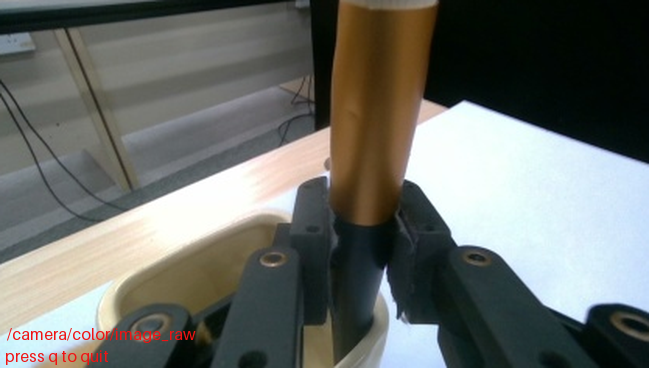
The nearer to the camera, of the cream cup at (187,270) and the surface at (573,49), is the cream cup at (187,270).
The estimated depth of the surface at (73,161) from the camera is forty-five inches.
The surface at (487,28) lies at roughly thirty-seven inches from the camera.
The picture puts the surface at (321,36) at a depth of forty-seven inches.
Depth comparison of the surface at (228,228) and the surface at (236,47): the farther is the surface at (236,47).
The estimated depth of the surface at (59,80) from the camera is forty inches.
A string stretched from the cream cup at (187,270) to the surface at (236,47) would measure fifty-six inches.
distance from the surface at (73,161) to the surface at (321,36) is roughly thirty-eight inches
